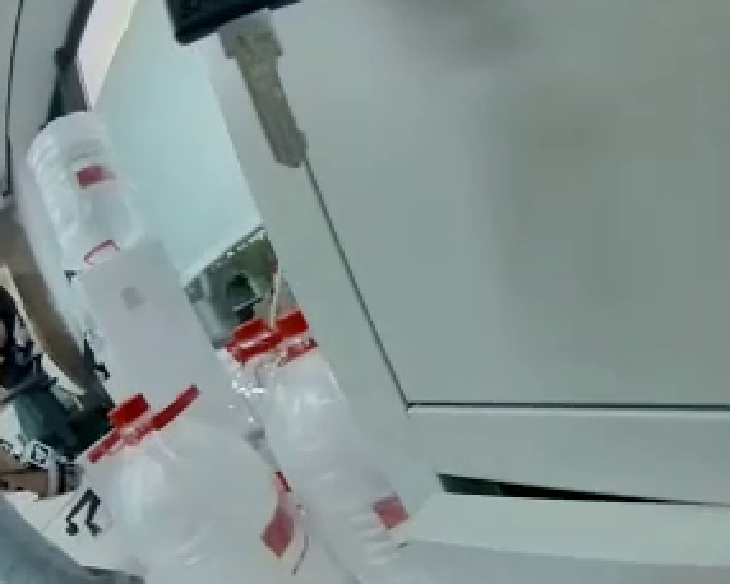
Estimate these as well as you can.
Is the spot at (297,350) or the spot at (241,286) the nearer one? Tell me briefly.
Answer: The spot at (297,350) sits closer.
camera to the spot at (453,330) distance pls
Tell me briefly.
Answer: Approximately 10.6cm.
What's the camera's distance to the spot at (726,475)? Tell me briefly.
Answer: About 5.9cm from the camera.
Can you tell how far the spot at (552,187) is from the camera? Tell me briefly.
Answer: About 7.6cm from the camera.
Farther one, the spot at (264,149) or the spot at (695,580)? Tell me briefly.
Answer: The spot at (264,149) sits farther back.
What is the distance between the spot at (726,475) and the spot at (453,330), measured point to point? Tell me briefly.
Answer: 8.5cm or so.
